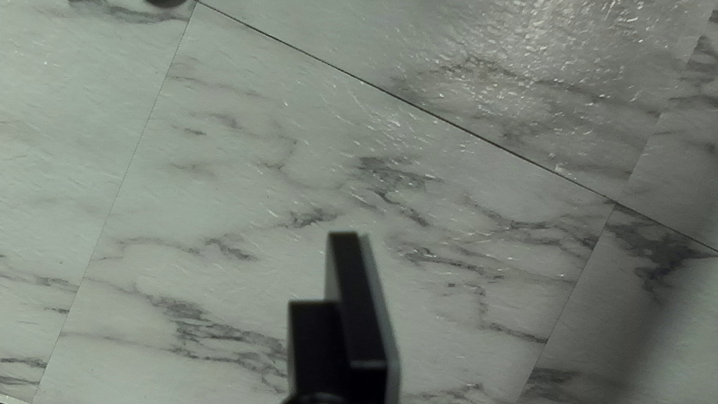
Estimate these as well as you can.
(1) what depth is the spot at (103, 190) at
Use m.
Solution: 0.491 metres
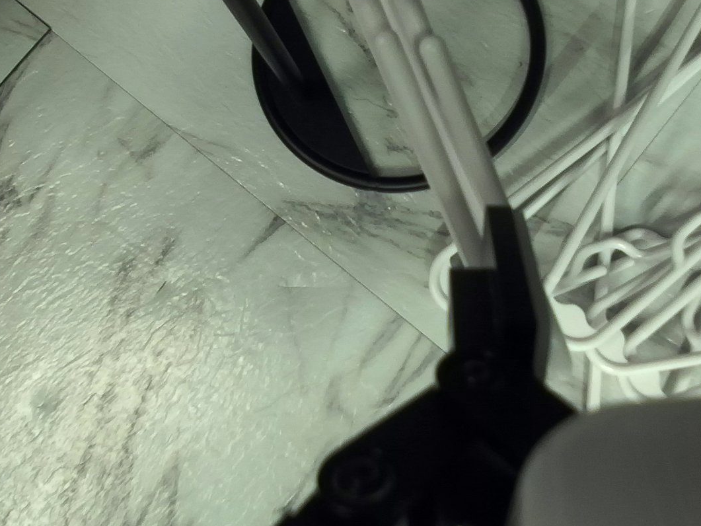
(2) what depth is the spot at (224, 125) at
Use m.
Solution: 0.410 metres
